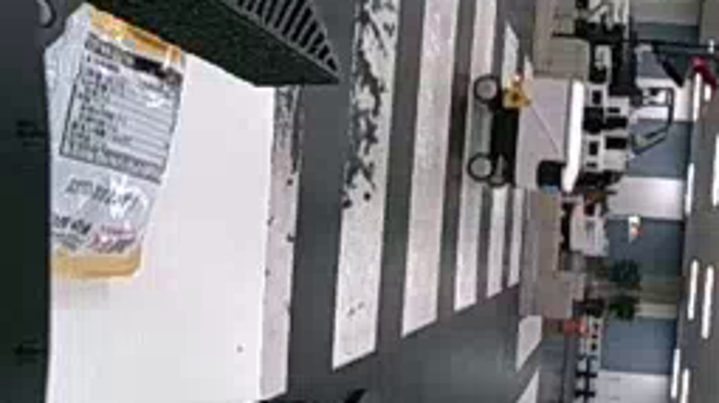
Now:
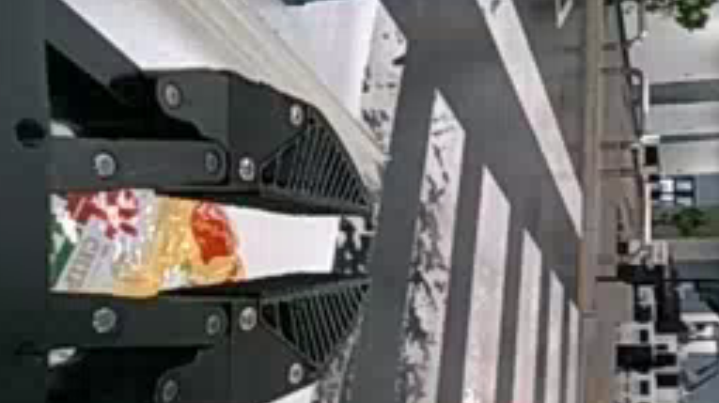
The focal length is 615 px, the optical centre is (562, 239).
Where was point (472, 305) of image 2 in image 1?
[423, 52]
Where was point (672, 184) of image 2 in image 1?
out of view
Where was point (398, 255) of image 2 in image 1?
out of view
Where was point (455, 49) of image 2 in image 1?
out of view
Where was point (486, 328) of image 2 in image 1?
[438, 77]
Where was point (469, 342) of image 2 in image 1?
[421, 91]
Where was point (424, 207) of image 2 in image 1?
out of view
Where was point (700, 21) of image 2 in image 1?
out of view
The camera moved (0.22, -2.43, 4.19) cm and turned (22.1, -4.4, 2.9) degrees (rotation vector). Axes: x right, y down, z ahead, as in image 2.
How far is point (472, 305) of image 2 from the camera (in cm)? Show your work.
Match in image 1: (423, 52)
Lens distortion: small
Without the rotation = (423, 52) rotated by (-22.1, 4.4, -2.9) degrees = (474, 301)
Parallax in y = 301 - 305 = -4 px, too small to triangulate
Depth: about 318.3 cm
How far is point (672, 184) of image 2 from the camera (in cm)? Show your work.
Match in image 1: out of view, so can't triangulate
Depth: about 1113.1 cm
